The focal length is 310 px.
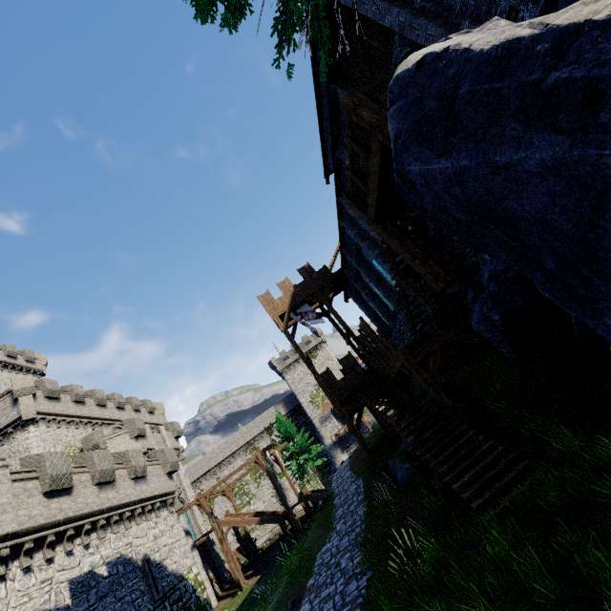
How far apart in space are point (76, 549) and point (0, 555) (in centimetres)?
374

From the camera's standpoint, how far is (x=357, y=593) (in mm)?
8273

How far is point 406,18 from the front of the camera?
752cm

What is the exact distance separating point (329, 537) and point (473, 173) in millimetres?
14628

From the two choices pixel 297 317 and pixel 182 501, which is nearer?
pixel 297 317

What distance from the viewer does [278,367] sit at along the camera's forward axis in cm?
5662

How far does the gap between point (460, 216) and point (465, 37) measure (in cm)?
142

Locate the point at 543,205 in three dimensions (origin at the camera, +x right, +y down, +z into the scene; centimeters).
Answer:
(177, -74, 227)

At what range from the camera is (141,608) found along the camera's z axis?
15.4 m

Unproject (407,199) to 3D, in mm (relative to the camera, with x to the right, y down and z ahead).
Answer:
(1183, -1239, 3555)

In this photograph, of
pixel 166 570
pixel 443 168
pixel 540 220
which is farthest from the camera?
pixel 166 570

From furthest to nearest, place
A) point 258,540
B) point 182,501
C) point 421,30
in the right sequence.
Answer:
point 258,540, point 182,501, point 421,30

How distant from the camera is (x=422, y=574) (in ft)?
22.0

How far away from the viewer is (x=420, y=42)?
7.57 m

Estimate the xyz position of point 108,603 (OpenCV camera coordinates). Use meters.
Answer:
(-9.08, 13.75, 14.08)

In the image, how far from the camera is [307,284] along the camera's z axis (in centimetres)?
2442

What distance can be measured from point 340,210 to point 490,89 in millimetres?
16501

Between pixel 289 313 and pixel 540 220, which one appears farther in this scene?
pixel 289 313

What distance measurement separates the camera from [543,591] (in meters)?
4.51

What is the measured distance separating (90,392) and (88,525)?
22.3 meters

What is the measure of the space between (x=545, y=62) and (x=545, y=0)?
6.65 feet

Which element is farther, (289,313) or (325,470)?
(325,470)

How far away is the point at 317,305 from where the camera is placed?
26.8 metres
